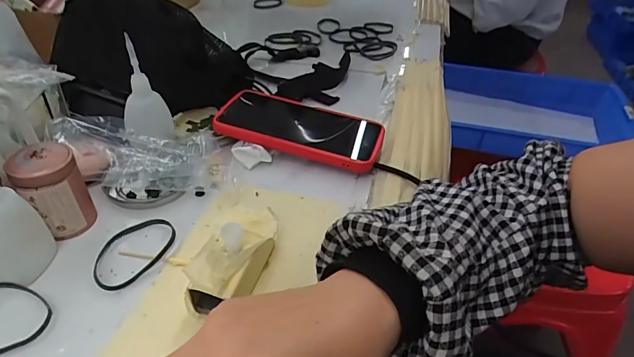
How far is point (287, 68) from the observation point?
2.055 feet

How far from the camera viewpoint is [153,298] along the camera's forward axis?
0.28 metres

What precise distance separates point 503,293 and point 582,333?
0.61 metres

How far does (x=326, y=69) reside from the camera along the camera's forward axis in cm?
53.7

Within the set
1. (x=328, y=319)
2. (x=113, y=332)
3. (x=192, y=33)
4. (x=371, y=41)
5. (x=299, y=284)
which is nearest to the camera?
(x=328, y=319)

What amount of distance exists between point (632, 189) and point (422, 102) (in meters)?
0.29

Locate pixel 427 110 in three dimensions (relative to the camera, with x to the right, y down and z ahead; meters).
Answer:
(0.135, -0.083, 0.509)

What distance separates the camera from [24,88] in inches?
14.31

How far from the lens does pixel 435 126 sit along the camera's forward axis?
48.1 cm

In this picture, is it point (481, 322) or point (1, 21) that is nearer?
point (481, 322)

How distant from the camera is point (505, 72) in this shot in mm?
1316

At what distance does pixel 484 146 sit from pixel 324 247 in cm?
87.1

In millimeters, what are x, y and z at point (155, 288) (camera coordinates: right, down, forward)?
(-115, 79, 286)

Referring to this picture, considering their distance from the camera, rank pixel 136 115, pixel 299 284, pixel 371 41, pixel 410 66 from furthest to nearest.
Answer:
pixel 371 41, pixel 410 66, pixel 136 115, pixel 299 284

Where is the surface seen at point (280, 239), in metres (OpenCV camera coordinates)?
(-0.030, 0.050, 0.332)

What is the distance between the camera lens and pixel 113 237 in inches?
12.51

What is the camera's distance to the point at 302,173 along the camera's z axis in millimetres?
397

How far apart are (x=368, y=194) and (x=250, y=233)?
13.5 centimetres

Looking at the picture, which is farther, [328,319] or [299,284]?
[299,284]

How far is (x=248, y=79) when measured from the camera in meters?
0.50

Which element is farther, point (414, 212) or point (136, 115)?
point (136, 115)

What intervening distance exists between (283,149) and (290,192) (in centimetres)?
5.2

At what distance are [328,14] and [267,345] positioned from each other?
723 mm
